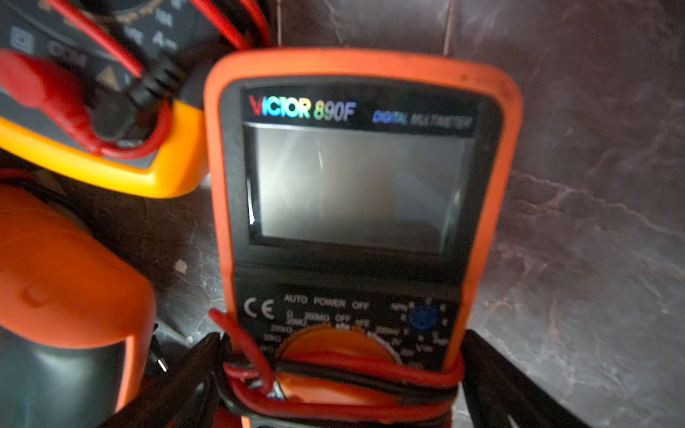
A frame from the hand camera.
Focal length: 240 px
> Can you estimate how wide the orange-cased black-faced multimeter at pixel (389, 271) actually is? A rough figure will do. Say it as you would aloud.
Seventy-seven millimetres.
